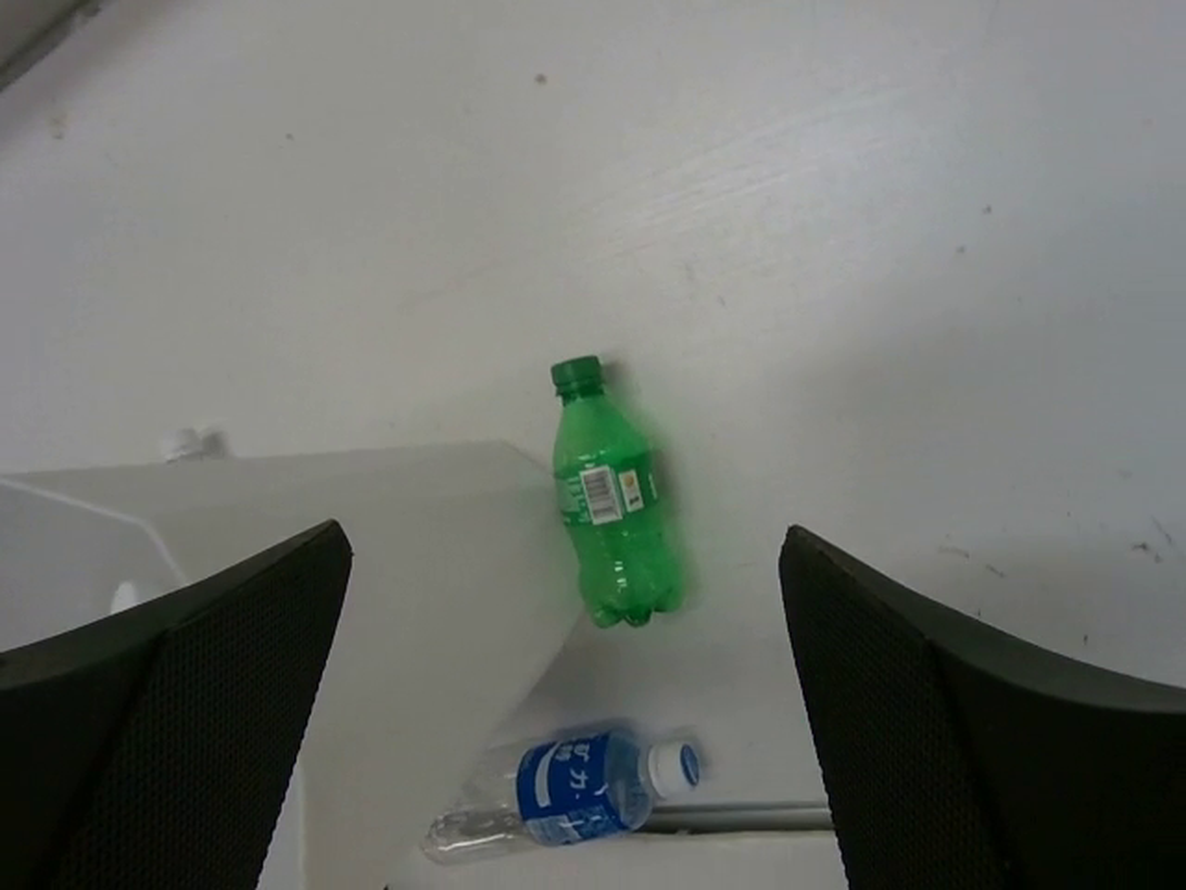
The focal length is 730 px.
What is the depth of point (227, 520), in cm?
24.7
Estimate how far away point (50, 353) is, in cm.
67.6
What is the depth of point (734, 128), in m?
0.40
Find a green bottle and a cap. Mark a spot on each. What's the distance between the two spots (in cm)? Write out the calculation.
Green bottle: pixel (612, 508), depth ≈ 40.9 cm
Cap: pixel (673, 761), depth ≈ 44.3 cm
Difference in the image plane ≈ 16.2 cm
Depth difference = 44.3 − 40.9 = 3.4 cm
Total distance = √(difference in the image plane² + depth difference²) = √(16.2² + 3.4²) = 16.6 cm
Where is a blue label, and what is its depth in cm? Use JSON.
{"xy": [566, 807], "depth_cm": 45.0}
